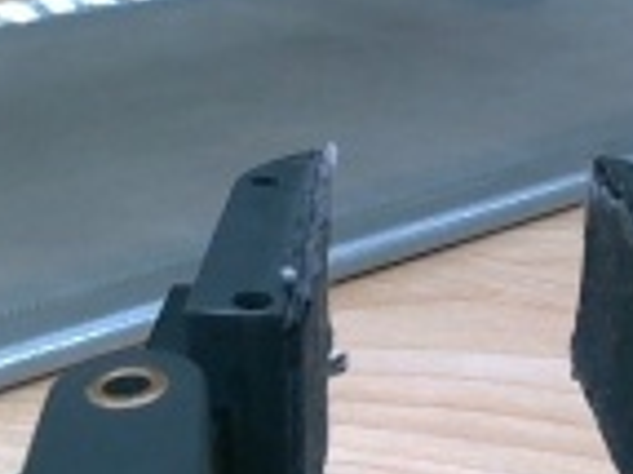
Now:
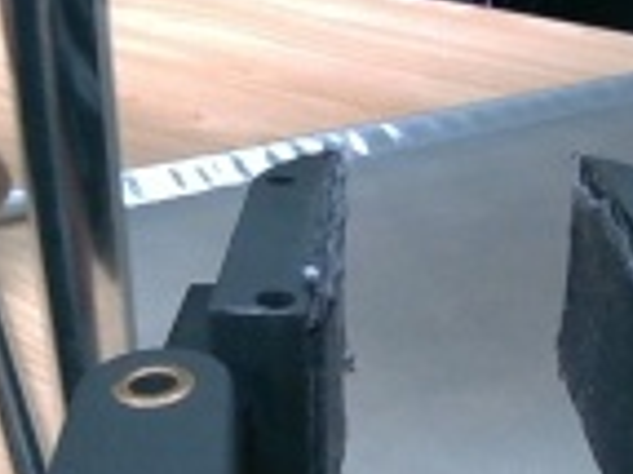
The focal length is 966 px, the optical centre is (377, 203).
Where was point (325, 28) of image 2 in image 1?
out of view
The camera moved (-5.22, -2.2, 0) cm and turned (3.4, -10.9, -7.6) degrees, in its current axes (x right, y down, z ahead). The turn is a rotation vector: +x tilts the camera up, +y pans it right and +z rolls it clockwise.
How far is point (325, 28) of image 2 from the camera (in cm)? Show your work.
In image 1: out of view, so can't triangulate
Estimated depth ≈ 57.9 cm
